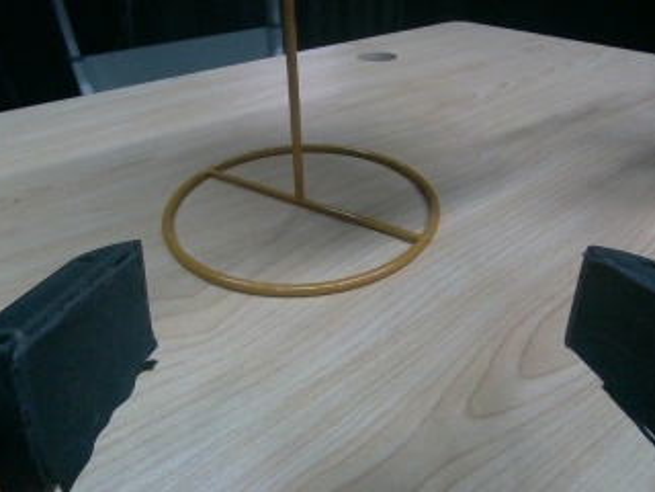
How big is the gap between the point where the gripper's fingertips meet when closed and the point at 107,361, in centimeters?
6.0

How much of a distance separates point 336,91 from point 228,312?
31.0cm

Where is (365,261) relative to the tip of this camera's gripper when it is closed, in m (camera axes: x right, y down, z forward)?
(0.012, 0.000, 0.109)

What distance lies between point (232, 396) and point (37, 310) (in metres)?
0.108

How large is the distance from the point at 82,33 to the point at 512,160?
73.94 inches

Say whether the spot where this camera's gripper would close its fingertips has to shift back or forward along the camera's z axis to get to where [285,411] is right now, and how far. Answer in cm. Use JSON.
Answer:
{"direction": "forward", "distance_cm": 4.3}

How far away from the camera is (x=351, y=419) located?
0.504 ft

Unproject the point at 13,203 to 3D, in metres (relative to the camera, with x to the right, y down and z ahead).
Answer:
(-0.201, -0.027, 0.278)

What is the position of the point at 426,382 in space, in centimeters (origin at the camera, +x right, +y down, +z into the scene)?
(3.7, 5.0, 16.5)

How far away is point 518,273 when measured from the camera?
21.4cm

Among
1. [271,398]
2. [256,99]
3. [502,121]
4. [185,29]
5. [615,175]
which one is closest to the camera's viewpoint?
[271,398]

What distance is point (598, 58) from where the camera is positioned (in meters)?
0.519

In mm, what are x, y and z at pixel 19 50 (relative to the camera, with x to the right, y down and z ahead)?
(-950, -602, 1337)

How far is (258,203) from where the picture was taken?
0.270 meters

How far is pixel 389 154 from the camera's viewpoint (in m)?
0.322

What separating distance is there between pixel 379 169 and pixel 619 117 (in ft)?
0.737

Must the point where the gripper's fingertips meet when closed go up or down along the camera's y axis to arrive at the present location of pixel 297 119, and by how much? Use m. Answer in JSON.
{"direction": "up", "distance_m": 0.074}

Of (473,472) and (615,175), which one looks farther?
(615,175)

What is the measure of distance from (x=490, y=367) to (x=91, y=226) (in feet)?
0.735

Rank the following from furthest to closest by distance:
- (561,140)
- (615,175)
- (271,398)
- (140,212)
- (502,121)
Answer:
(502,121) → (561,140) → (615,175) → (140,212) → (271,398)

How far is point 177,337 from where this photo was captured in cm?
18.5

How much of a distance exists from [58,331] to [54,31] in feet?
5.754

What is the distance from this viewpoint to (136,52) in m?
1.560

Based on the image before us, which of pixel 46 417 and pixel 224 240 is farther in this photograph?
pixel 224 240

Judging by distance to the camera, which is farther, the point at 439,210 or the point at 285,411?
the point at 439,210

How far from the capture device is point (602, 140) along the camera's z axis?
0.335 m

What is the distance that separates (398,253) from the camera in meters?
0.227
